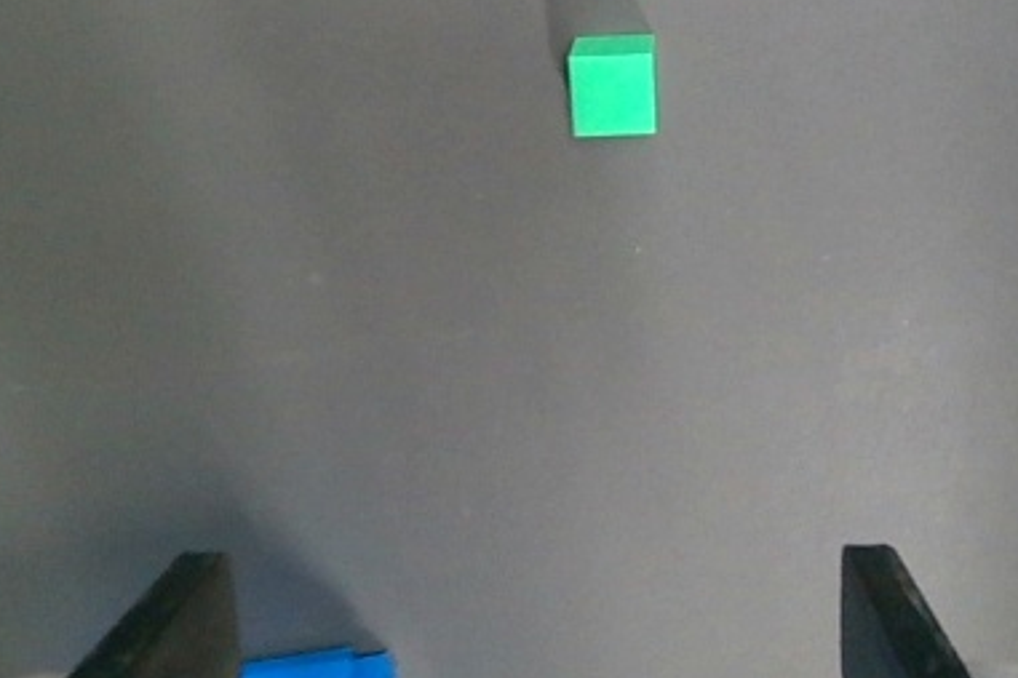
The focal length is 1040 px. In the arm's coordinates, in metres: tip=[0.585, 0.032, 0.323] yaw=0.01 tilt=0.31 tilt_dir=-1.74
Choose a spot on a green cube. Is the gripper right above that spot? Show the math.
Green cube: at (613, 68)
Spot straight below the gripper: (620, 103)
Error right in the picture ~ -0.003 m
Error up in the picture ~ 0.015 m
Picture right, in the arm's axes = (cos(yaw), sin(yaw)) = (cos(0.01), sin(0.01)) = (1.000, 0.010)
Picture up, in the arm's axes = (-sin(yaw), cos(yaw)) = (-0.010, 1.000)
Move = error right * picture right + error up * picture up = -0.003 * (1.000, 0.010) + 0.015 * (-0.010, 1.000) = (-0.003, 0.015) m
Goal = tip + move = (0.585, 0.032) + (-0.003, 0.015) = (0.582, 0.047) m
Length of the move = sqrt((-0.003)**2 + 0.015**2) = 0.015 m
Lined up (within 0.02 m)? 0.015 < 0.02, so yes
